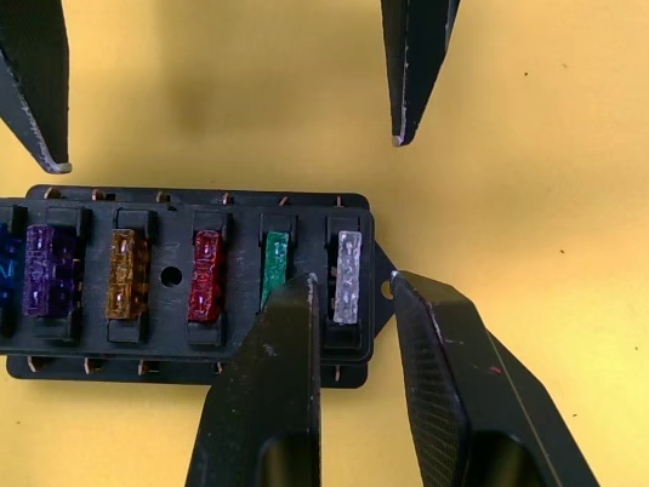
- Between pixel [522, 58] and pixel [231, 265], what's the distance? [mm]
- Somewhere around 107 mm.
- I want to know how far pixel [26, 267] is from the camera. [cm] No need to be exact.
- The camera is 10 cm from pixel [26, 267].
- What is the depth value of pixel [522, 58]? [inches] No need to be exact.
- Somewhere near 6 in.
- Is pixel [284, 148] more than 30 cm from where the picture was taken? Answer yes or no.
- No.
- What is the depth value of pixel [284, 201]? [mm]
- Approximately 129 mm.
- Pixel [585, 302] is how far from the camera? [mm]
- Somewhere near 134 mm.
